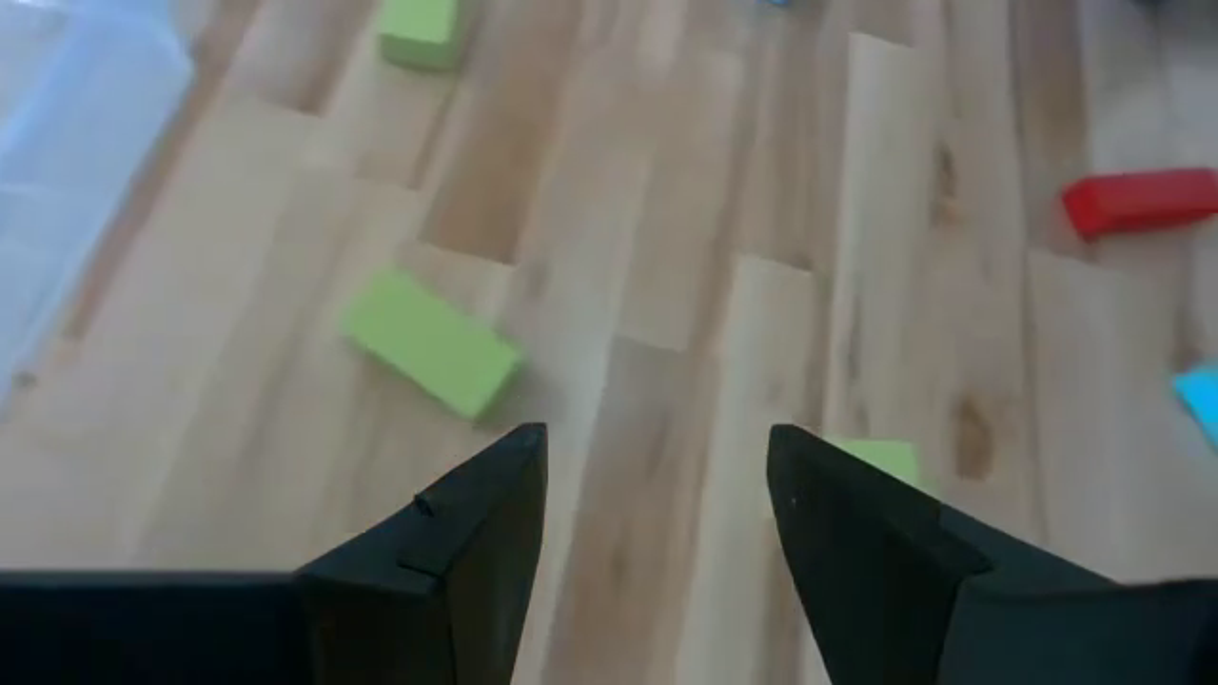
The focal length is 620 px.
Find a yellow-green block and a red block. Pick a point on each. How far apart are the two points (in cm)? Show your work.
Yellow-green block: at (404, 324), depth ≈ 21.2 cm
Red block: at (1123, 202), depth ≈ 27.8 cm
Offset in the image plane ≈ 31.0 cm
Depth offset = 27.8 − 21.2 = 6.6 cm
Distance = √(offset in the image plane² + depth offset²) = √(31.0² + 6.6²) = 31.7 cm
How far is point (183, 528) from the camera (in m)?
0.19
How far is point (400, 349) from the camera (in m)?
0.21
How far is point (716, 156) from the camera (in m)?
0.27
